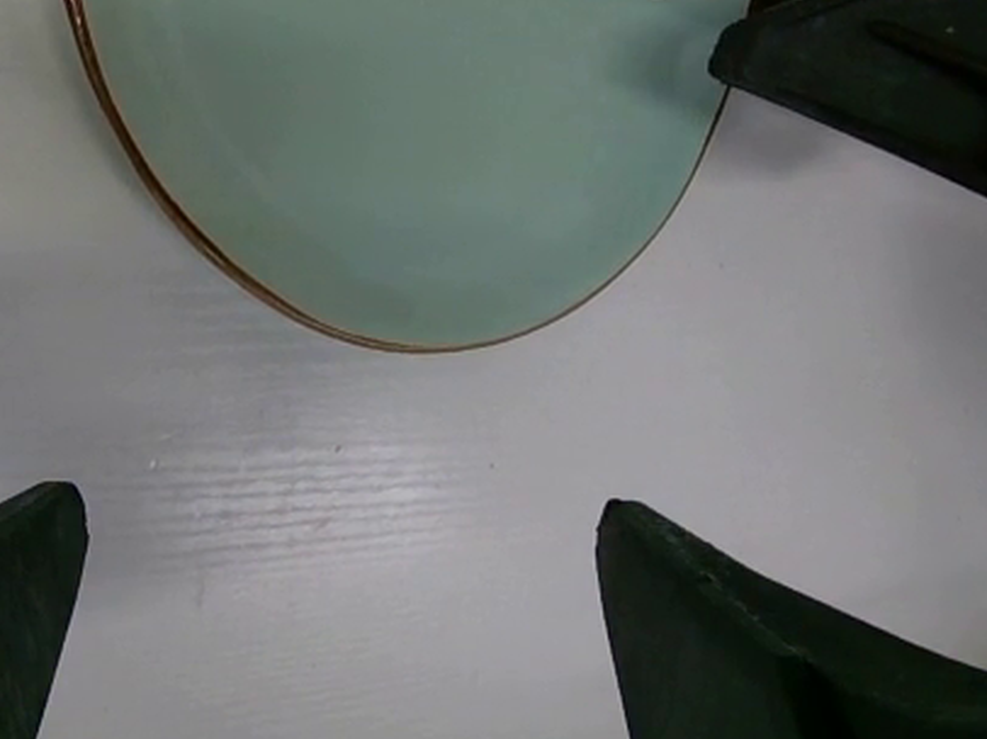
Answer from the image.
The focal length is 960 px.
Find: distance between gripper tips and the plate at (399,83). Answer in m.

0.14 m

